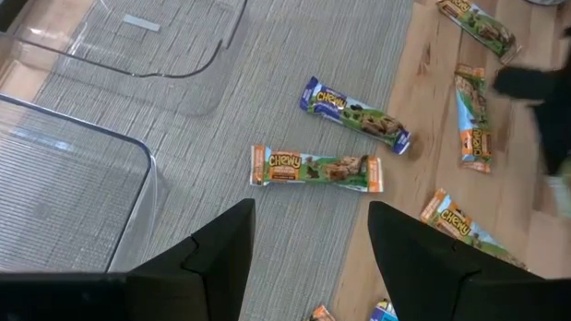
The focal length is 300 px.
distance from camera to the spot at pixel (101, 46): 33.7 cm
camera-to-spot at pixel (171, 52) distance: 34.5 cm
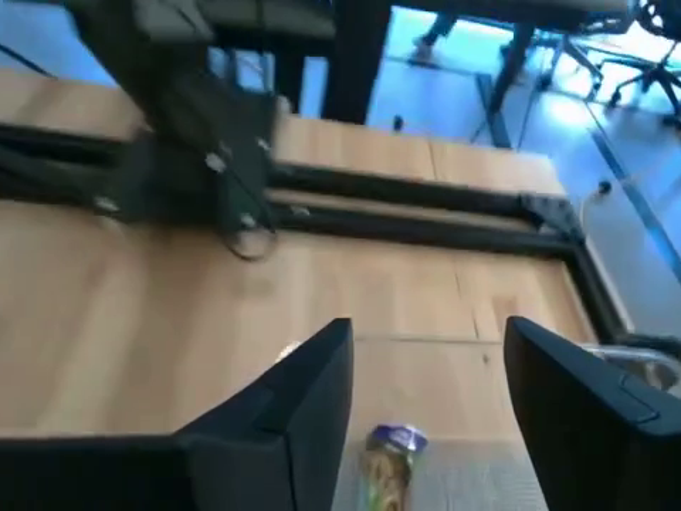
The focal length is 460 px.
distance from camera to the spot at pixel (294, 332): 34.8 cm
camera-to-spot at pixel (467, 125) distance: 218.2 cm
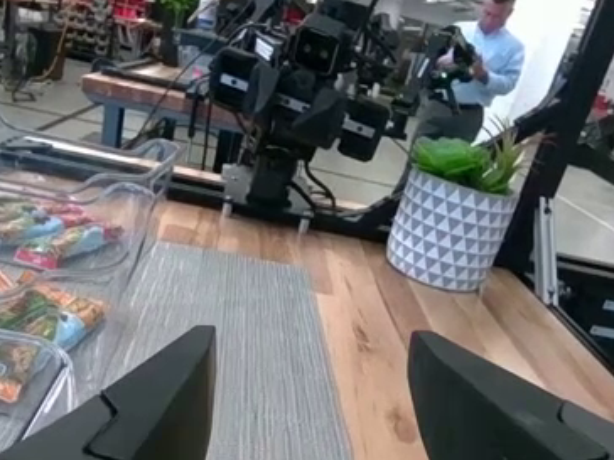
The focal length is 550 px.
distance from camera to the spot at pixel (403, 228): 68.7 cm
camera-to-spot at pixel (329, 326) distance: 50.1 cm
